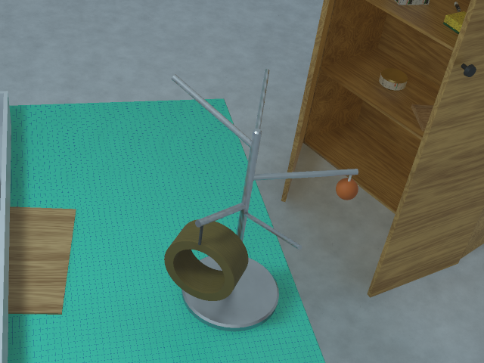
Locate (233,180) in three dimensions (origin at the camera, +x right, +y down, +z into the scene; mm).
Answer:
(-15, -2, 1288)

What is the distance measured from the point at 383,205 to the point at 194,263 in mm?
1387

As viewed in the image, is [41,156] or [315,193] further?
[315,193]

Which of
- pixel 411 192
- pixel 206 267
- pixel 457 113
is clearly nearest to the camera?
pixel 206 267

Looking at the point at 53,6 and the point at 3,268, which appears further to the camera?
the point at 53,6

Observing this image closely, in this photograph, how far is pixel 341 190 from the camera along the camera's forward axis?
38.53 inches

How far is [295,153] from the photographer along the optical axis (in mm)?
2127

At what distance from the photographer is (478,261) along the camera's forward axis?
2.159 meters

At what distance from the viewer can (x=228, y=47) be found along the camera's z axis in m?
2.942

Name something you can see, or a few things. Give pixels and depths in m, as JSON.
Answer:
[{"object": "ball", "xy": [346, 189], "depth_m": 0.976}]

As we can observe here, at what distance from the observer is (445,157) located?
1730mm

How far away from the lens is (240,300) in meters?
1.059

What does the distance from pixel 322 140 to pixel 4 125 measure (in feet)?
4.839

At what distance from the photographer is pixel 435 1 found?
82.71 inches

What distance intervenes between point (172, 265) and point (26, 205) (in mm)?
333

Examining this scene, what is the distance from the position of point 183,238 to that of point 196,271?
8.2cm

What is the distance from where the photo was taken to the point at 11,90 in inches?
99.55

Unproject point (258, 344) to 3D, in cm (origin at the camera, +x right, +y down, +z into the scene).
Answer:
(2.3, 22.9, 102.0)
